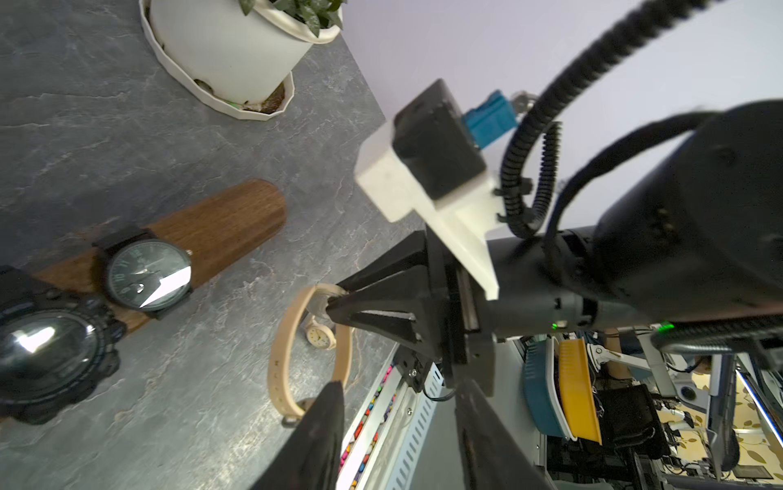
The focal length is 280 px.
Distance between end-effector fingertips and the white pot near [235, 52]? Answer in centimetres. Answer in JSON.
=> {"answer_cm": 33.1}
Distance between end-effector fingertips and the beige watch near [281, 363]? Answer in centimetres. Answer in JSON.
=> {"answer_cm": 7.9}
